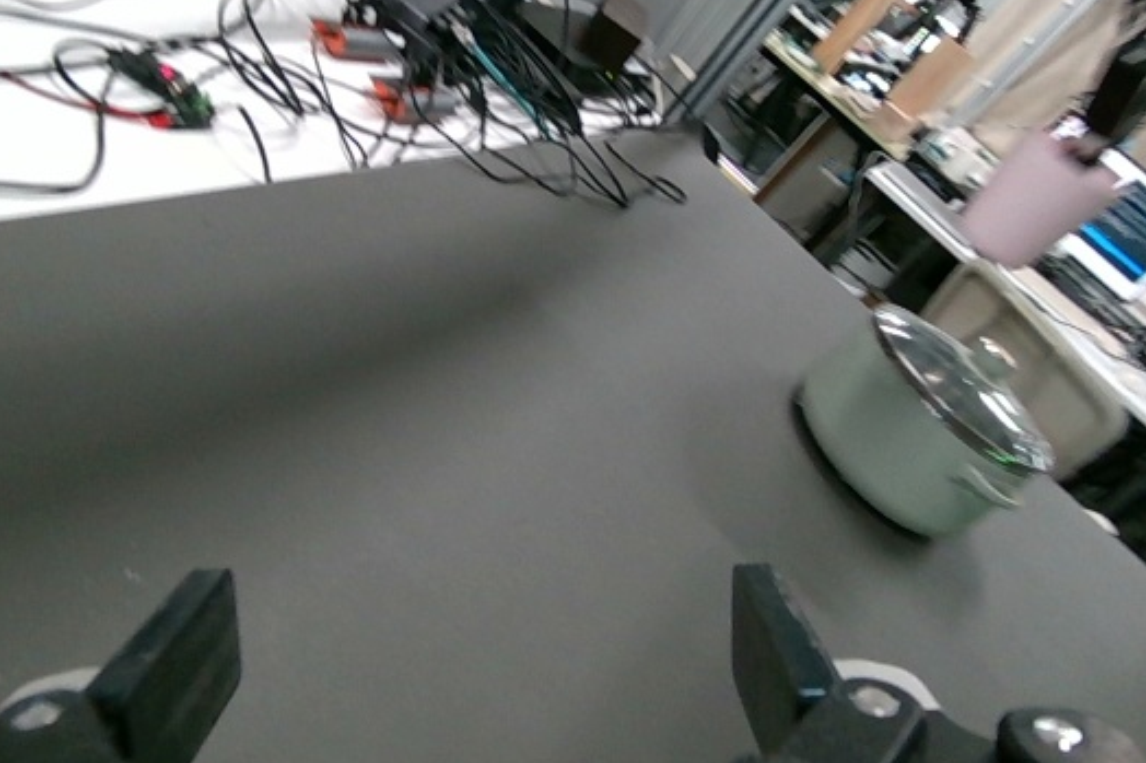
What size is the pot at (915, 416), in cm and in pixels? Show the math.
Actual span ≈ 22.5 cm
Edge pixels: (853, 333), (1004, 509)
Span in the image = √((1004 - 853)² + (509 - 333)²) = 232 px
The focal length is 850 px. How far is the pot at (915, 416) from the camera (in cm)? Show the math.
Depth = focal length × actual span / span in the image = 850 × 22.5 / 232 = 82.4 cm
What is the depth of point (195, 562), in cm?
44.5
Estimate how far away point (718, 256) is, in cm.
117.5
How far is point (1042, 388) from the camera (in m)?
1.544
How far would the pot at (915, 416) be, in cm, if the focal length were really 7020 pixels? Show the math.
Depth = focal length × actual span / span in the image = 7020 × 22.5 / 232 = 680.8 cm
